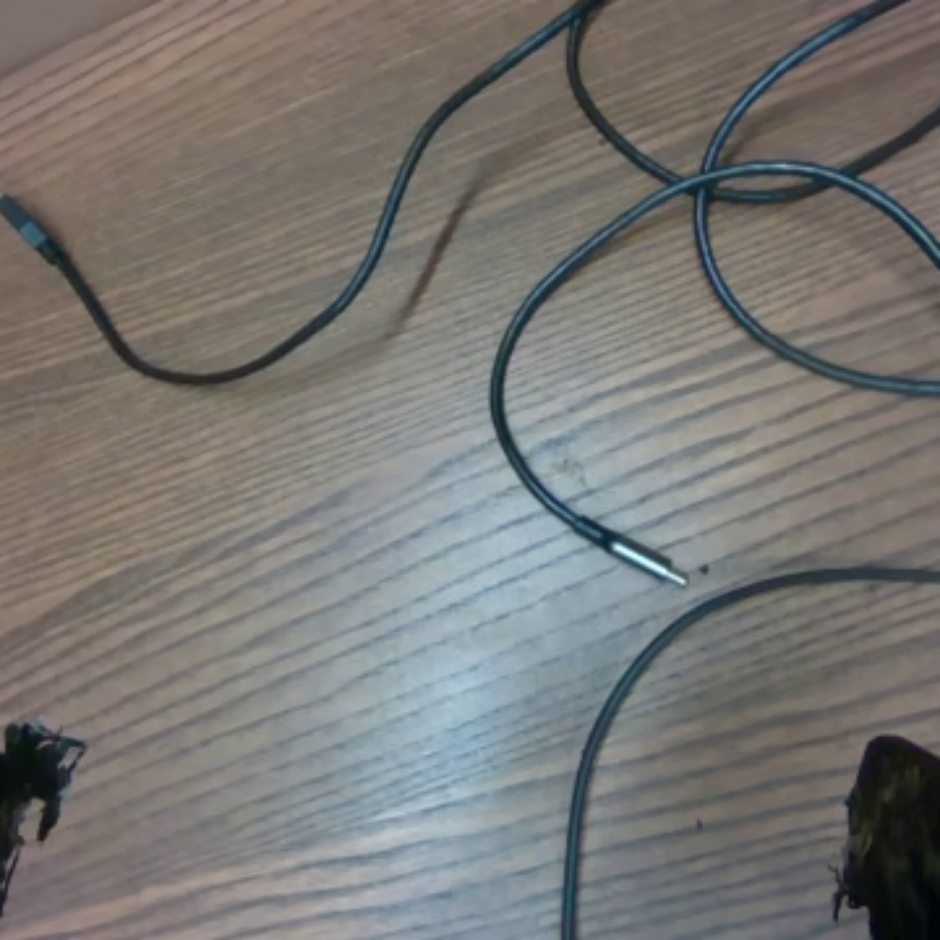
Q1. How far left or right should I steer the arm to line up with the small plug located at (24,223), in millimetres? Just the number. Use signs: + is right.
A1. -189

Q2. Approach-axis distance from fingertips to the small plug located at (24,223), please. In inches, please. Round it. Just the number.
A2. 12

